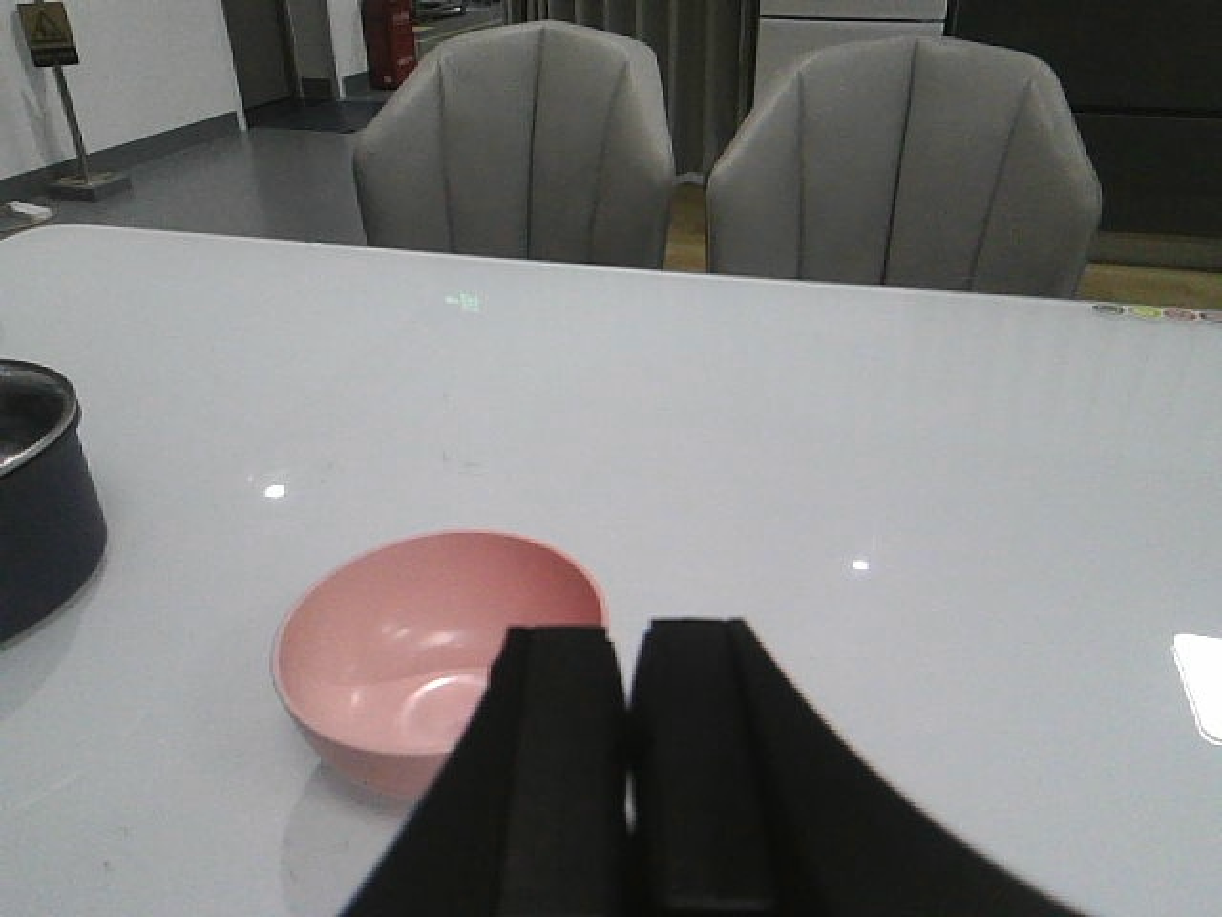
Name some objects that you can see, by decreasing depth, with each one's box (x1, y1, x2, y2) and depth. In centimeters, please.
gray chair: [355, 21, 674, 267], 136.5 cm
gray chair: [706, 38, 1102, 296], 120.8 cm
black pot: [0, 361, 107, 642], 45.9 cm
pink bowl: [273, 531, 605, 799], 42.4 cm

